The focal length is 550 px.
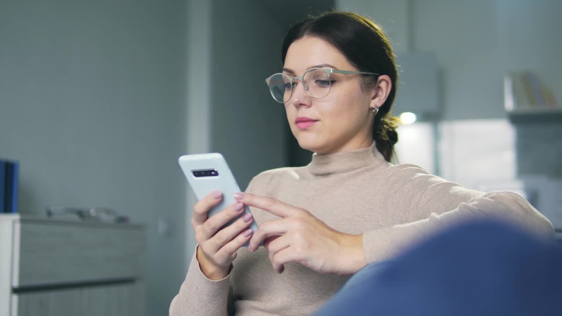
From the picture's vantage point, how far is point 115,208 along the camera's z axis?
3.86 metres

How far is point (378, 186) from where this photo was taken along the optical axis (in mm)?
1193

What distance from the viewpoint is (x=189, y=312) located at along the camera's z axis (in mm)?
1141

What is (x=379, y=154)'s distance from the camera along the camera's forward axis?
138cm

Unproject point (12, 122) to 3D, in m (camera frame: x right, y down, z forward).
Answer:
(-1.43, -0.19, 2.92)

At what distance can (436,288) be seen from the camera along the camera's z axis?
1.05ft

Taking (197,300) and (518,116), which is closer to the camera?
(197,300)

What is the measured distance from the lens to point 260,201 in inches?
36.9

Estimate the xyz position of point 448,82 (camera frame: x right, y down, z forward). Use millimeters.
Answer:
(1331, -600, 4340)

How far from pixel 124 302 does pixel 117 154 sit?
1.28m

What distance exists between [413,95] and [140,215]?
2.25m

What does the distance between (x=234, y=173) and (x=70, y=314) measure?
2.92 m

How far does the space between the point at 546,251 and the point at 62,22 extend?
11.6ft

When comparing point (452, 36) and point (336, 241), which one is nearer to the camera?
point (336, 241)

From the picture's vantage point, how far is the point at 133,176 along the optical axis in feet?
13.5

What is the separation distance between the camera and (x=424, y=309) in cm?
32

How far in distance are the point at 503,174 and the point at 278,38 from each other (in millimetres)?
3561

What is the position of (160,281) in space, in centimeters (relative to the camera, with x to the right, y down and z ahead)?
(-98, 100, 443)

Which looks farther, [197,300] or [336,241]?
[197,300]

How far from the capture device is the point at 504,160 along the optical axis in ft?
13.5

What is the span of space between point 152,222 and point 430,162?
2.25 m

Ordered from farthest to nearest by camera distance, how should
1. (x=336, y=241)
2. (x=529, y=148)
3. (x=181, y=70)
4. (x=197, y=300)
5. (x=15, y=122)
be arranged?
(x=181, y=70) > (x=529, y=148) > (x=15, y=122) > (x=197, y=300) > (x=336, y=241)

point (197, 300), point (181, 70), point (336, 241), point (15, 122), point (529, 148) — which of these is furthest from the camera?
point (181, 70)
